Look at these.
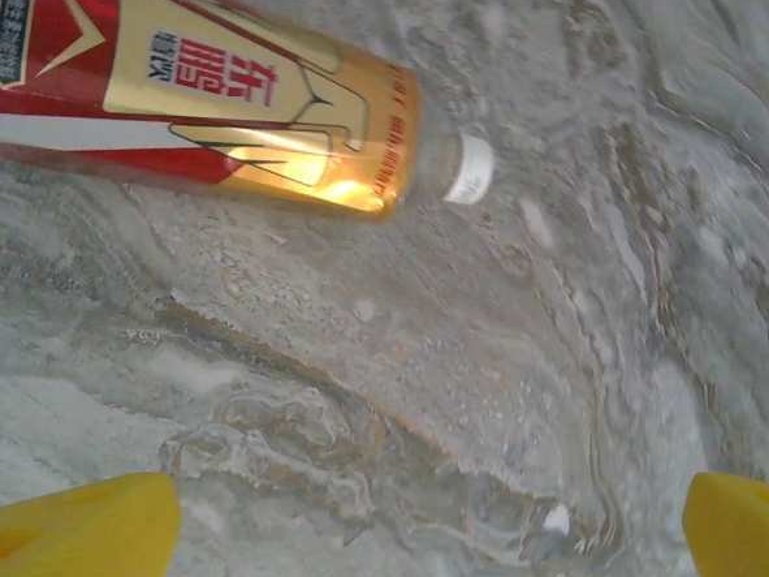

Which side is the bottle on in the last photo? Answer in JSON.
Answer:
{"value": "left"}
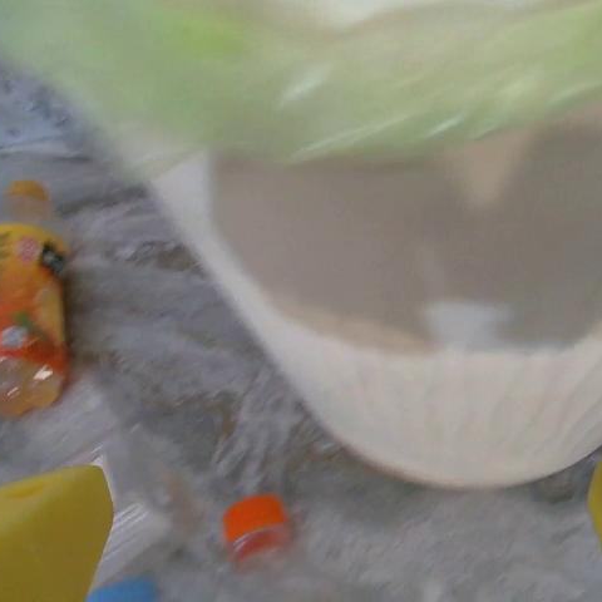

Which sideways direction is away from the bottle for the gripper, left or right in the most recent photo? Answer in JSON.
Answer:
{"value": "right"}
